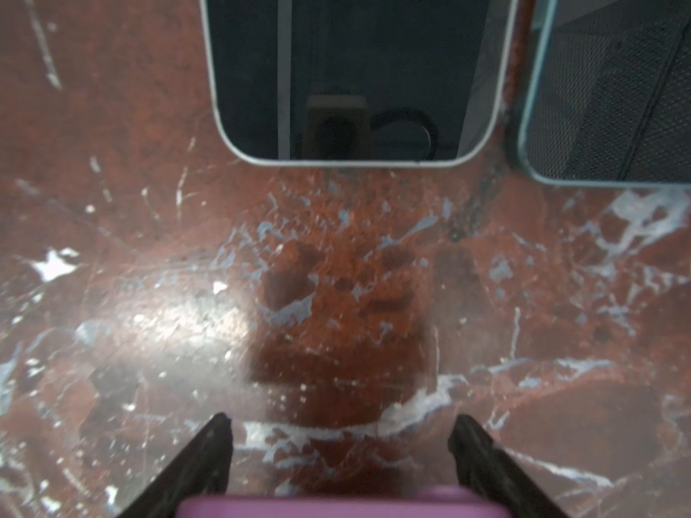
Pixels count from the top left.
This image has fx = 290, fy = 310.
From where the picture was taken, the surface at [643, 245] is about 9.7cm away.
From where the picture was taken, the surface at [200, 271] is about 9.3cm away.
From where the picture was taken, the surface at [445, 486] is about 12.9cm away.
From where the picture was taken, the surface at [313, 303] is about 9.8cm away.
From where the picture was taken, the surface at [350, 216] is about 8.9cm away.
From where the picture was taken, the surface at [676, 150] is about 8.1cm away.
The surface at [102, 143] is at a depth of 8.0cm.
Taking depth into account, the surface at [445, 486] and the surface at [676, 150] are 13.8cm apart.
